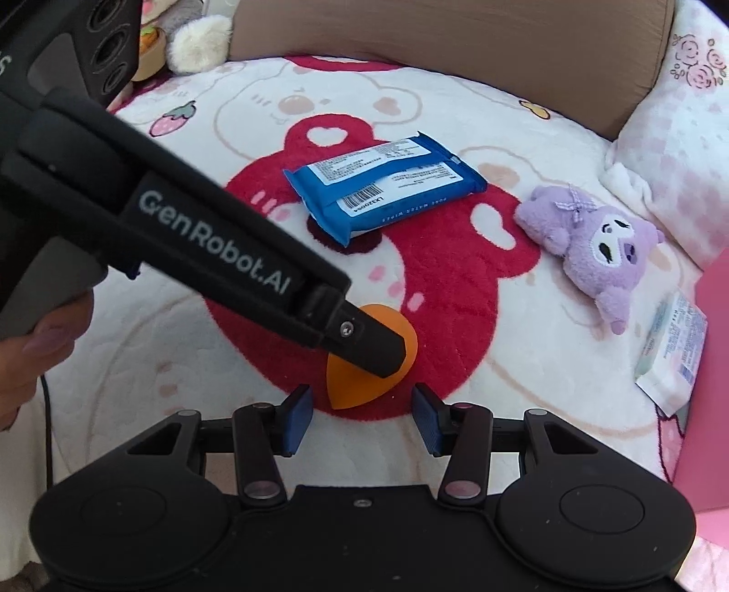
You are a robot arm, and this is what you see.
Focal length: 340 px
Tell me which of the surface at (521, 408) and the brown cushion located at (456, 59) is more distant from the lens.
That would be the brown cushion located at (456, 59).
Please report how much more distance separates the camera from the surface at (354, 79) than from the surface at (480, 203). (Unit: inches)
3.6in more distance.
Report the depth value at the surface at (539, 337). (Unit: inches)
Close to 6.4in.
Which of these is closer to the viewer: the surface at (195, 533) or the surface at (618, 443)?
That's the surface at (195, 533).
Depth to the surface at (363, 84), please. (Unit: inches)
It's roughly 11.6in from the lens.
